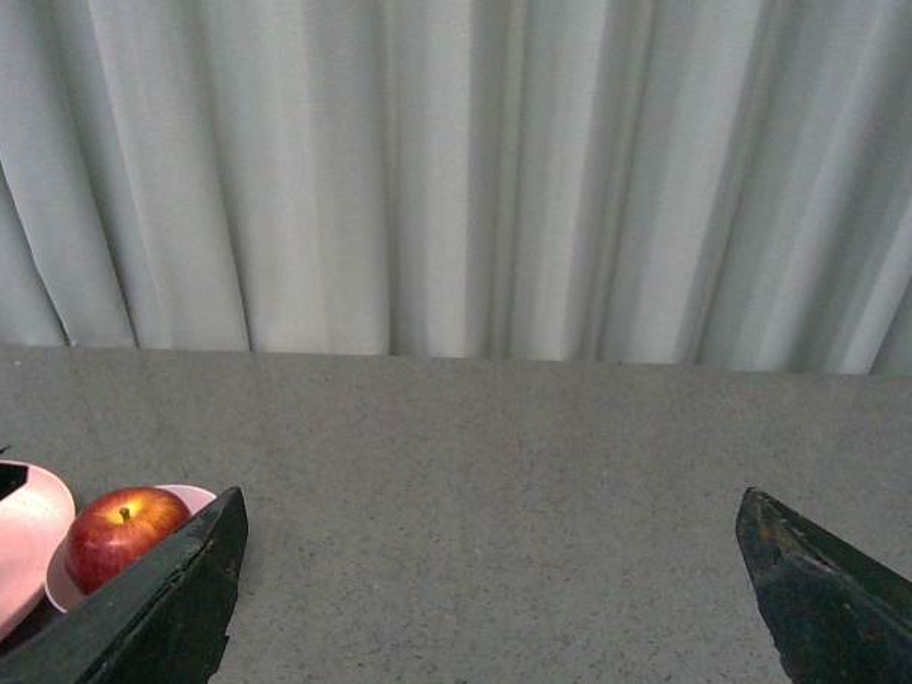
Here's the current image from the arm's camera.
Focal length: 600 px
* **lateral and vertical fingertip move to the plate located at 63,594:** 25.1 cm to the left, 25.6 cm down.
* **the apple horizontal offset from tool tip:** 20.4 cm to the left.
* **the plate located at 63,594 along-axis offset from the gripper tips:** 18.7 cm.
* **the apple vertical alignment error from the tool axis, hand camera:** 20.6 cm down.
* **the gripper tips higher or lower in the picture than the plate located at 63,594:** Higher.
